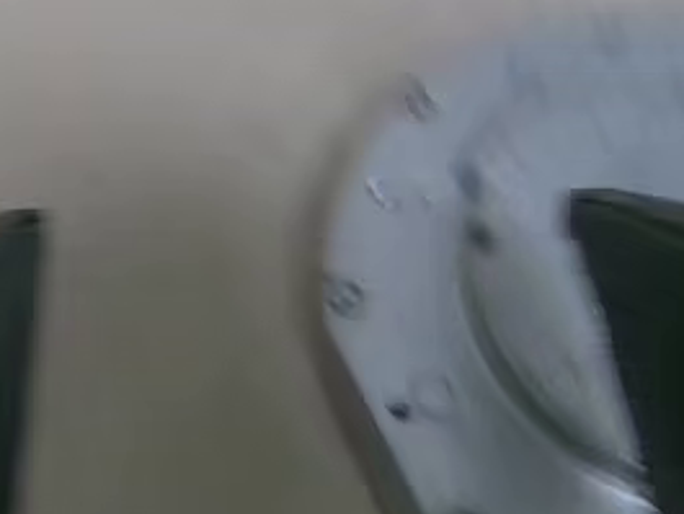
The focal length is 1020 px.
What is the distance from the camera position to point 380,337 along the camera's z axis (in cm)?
15.1

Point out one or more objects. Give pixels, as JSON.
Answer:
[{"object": "lid", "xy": [509, 349]}]

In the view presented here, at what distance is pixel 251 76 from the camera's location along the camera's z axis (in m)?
0.171

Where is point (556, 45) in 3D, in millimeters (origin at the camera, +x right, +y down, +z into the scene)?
(37, -37, 178)

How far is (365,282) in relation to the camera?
154mm

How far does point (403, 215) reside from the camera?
0.159 metres

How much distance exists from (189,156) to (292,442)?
47mm

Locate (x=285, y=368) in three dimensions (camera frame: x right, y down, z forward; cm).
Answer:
(-0.8, 1.6, 15.0)

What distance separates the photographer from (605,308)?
104 mm

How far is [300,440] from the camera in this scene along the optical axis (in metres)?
0.145

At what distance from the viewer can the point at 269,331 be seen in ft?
0.495

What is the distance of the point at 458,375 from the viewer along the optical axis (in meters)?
0.152
